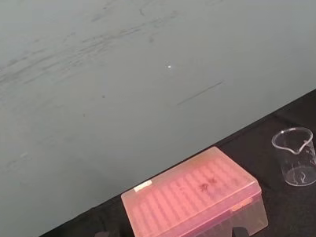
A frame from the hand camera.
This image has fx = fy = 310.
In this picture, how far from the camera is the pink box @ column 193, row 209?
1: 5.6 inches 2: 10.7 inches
2
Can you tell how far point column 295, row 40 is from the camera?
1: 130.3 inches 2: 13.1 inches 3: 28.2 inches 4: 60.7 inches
3
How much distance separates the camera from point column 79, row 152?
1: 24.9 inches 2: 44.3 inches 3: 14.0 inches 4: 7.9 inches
1
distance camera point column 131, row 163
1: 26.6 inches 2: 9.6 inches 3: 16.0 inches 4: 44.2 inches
1
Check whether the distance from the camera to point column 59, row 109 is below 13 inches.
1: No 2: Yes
1
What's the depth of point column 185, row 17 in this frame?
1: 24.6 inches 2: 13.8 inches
1
